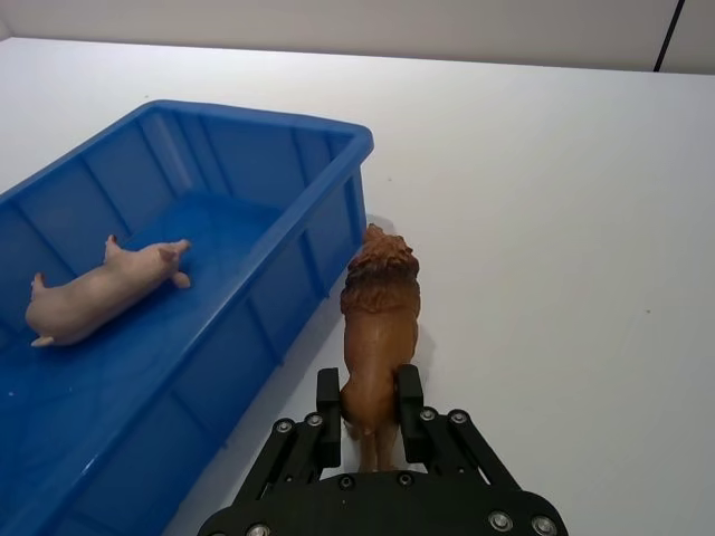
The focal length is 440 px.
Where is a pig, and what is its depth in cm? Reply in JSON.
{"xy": [102, 302], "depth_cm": 24.9}
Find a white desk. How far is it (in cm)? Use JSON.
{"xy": [560, 169], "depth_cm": 31.9}
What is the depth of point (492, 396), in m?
0.206
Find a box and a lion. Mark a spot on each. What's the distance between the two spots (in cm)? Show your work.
Box: at (302, 256), depth: about 21.9 cm
Lion: at (378, 325), depth: about 17.1 cm
Difference across the image: about 4.5 cm
Depth difference = 21.9 - 17.1 = 4.8 cm
Straight-line distance = sqrt(difference across the image^2 + depth difference^2) = sqrt(4.5^2 + 4.8^2) = 6.6 cm
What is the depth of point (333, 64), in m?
0.493
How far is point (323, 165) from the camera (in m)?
0.270
